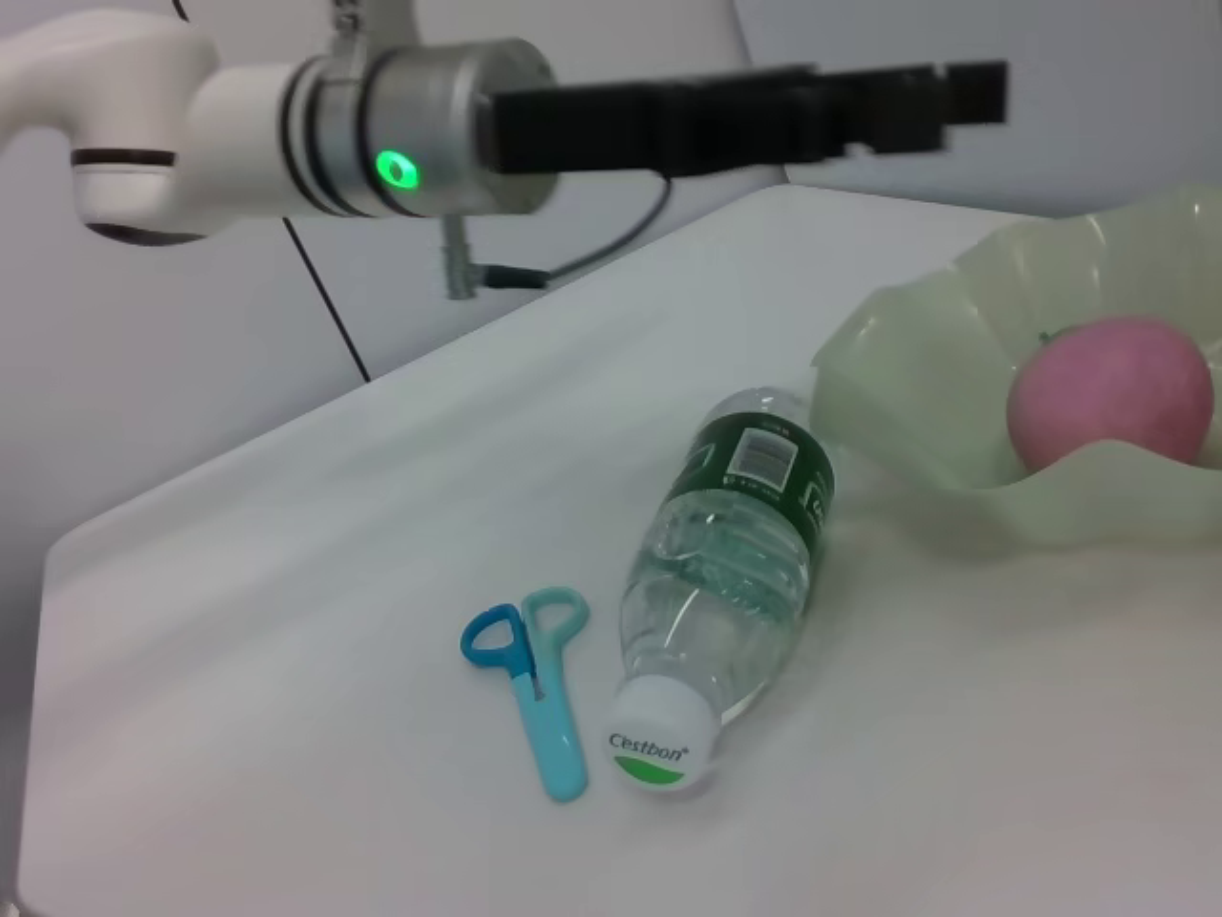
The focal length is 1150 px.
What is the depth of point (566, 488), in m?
0.572
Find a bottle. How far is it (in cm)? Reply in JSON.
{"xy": [718, 581], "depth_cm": 37.2}
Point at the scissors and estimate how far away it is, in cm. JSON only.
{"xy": [531, 660], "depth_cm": 44.0}
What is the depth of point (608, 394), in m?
0.658
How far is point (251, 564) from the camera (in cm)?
62.5
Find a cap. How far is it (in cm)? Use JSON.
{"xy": [663, 726], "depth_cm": 33.0}
